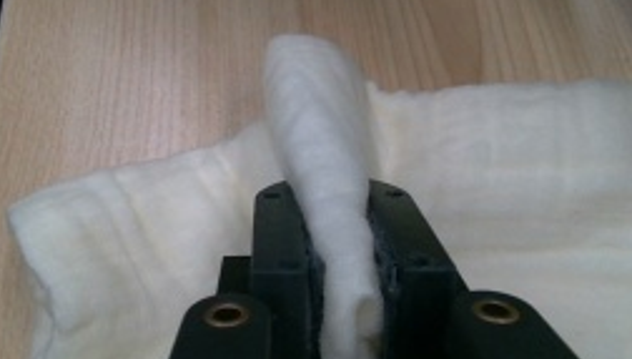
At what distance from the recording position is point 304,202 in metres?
0.093

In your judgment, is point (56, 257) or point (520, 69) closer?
point (56, 257)

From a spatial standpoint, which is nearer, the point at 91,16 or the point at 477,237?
the point at 477,237

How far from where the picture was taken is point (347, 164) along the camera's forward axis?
97 mm

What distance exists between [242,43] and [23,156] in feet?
0.198

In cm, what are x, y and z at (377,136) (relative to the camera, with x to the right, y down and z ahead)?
(1.2, -0.8, 10.9)

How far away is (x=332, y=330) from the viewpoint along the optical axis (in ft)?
0.261

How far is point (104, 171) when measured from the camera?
11.4 centimetres

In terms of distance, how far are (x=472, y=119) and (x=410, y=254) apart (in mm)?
55

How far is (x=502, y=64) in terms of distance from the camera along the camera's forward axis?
13.7cm

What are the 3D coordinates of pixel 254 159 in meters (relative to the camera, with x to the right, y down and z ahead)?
(-0.012, -0.004, 0.106)

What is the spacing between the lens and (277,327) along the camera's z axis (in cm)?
7.4

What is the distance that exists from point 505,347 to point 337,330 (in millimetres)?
25

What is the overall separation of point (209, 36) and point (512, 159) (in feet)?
0.264

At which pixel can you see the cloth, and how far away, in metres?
(555, 214), 0.120 metres

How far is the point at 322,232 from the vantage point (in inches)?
3.44

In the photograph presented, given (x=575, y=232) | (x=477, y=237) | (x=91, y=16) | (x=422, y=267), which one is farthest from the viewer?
(x=91, y=16)

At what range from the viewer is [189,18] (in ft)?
0.473
